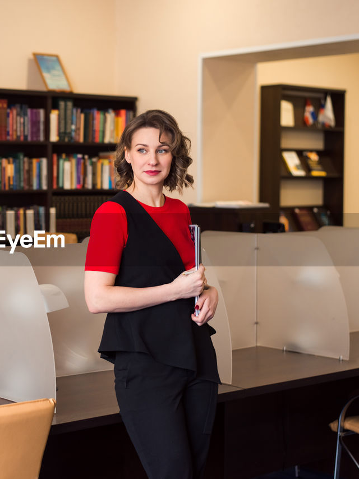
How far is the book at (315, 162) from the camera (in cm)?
721.9
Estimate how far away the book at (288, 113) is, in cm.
692.6
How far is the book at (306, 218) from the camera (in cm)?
710.4
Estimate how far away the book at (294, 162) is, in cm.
697.3
